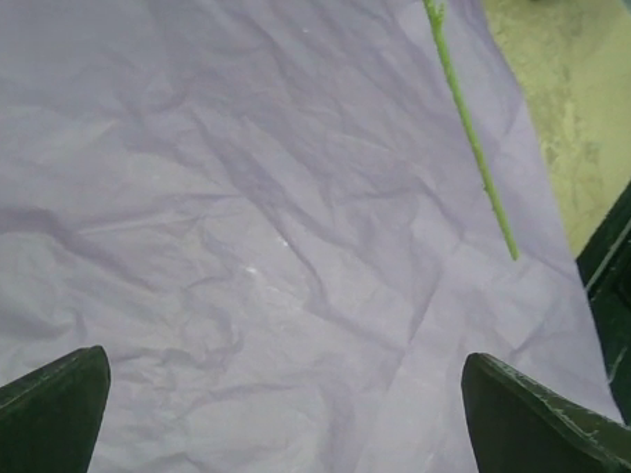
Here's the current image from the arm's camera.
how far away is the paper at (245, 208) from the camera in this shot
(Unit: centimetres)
It's 49.1 centimetres away.
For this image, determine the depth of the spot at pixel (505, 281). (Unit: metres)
Its depth is about 0.587 metres.
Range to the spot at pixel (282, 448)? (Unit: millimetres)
About 451 millimetres from the camera.
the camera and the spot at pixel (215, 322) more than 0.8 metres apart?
no
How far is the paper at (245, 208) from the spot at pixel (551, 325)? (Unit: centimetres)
They're about 32.6 centimetres apart.
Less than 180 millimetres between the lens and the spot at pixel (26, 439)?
yes
